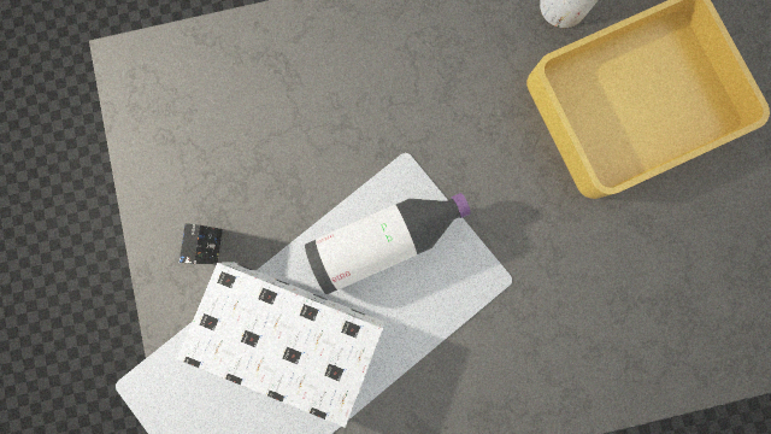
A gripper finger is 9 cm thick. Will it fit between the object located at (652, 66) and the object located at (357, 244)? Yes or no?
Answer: Yes
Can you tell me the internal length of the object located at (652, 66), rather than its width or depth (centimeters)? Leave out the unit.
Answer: 23
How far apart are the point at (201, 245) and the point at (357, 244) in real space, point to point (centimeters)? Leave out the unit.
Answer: 19
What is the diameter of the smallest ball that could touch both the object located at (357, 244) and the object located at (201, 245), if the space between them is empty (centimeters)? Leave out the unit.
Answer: 12
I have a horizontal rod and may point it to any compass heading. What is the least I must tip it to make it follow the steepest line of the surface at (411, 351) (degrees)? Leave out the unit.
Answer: 0
